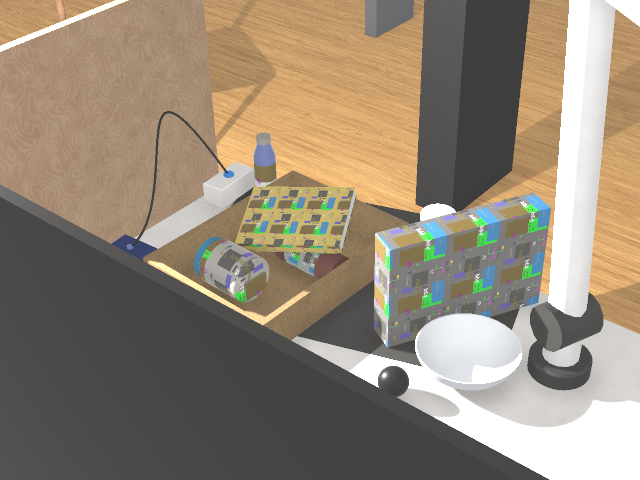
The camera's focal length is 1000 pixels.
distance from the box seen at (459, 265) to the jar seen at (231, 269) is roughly 40 centimeters
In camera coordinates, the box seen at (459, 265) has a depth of 167 centimeters.
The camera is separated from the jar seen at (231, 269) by 177 centimeters.
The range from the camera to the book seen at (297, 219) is 185 centimeters.
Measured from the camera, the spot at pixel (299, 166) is 378 centimeters away.
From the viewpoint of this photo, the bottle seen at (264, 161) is 204 centimeters away.
